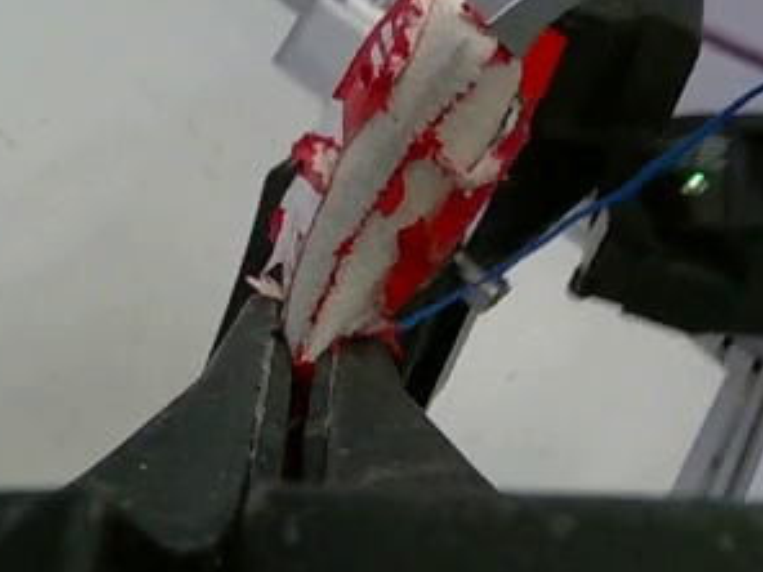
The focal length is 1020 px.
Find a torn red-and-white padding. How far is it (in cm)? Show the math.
Position in the image: (421, 130)
Edge pixels: (286, 342), (485, 23)
Span in pixels = √((485 − 286)² + (342 − 23)²) = 376 px
True span ≈ 4.5 cm
Depth = focal length × true span ÷ span in pixels = 1020 × 4.5 ÷ 376 = 12.2 cm
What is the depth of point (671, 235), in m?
0.36
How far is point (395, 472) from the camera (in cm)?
8.3
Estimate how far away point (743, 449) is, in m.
0.73
